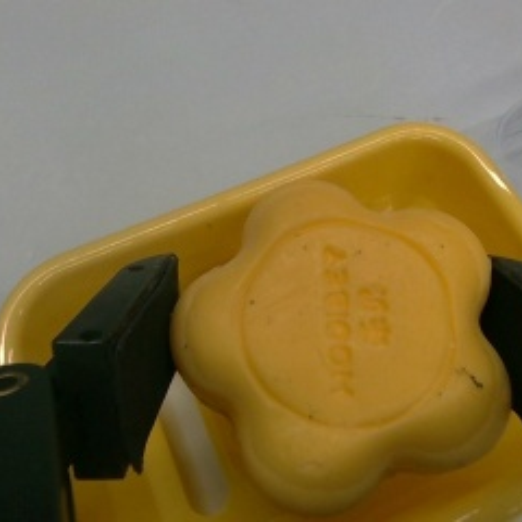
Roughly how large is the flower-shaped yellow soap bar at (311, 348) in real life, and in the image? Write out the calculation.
Physical size ≈ 5.6 cm
Edge pixels: (193, 391), (488, 285)
Apparent size = √((488 - 193)² + (391 - 285)²) = 313 px
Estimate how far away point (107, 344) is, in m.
0.066
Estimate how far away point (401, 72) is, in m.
0.180
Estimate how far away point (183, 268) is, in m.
0.119
